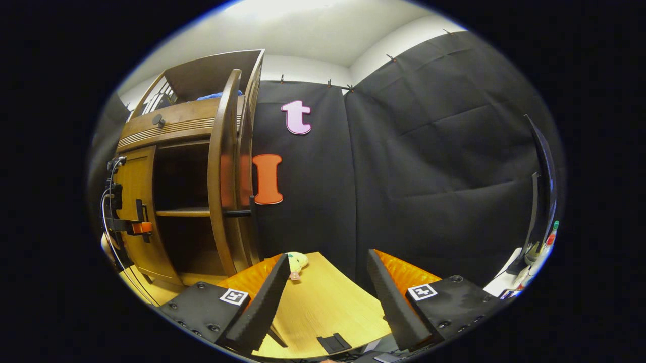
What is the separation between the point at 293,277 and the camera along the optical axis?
591mm

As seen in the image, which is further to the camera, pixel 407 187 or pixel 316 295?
pixel 407 187

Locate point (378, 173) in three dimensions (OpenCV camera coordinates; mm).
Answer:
(321, -80, 915)

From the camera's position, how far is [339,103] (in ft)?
3.750

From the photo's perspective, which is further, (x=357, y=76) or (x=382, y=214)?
(x=357, y=76)

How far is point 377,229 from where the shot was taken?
903 mm

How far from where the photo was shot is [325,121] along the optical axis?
108.7cm

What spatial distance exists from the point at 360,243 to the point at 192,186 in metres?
1.095

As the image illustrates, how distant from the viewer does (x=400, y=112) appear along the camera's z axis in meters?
0.747

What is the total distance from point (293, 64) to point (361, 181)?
219.6cm

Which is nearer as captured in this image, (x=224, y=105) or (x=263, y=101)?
(x=224, y=105)

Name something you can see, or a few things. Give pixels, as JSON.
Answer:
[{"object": "table", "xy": [328, 308]}]

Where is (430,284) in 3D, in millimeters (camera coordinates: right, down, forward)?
(63, 66, 62)

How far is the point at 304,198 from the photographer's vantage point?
101.0 cm

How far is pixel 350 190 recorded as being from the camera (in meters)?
1.084

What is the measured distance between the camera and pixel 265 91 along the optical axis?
95.2cm

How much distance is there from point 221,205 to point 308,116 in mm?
1090

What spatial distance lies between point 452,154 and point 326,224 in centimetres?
86.6
